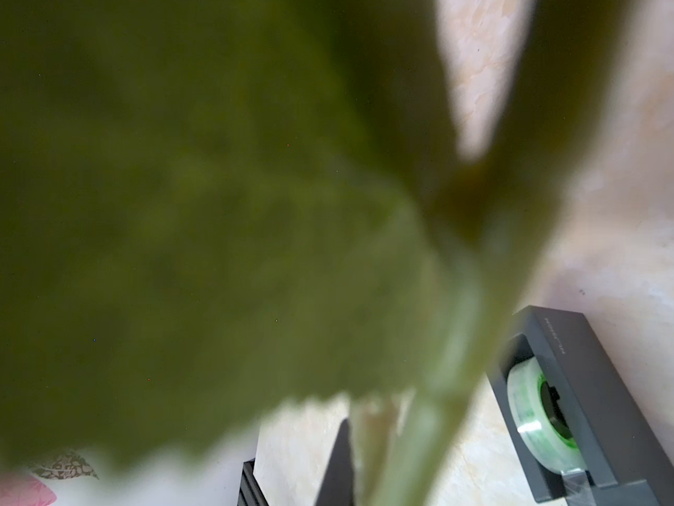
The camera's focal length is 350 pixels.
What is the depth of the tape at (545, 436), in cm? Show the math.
Real span ≈ 1.9 cm
Edges: (518, 432), (554, 415)
Span in the image = √((554 − 518)² + (432 − 415)²) = 40 px
Depth = focal length × real span / span in the image = 350 × 1.9 / 40 = 16.6 cm
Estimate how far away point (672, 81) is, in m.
0.21
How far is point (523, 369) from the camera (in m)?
0.19
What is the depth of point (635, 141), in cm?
21.7
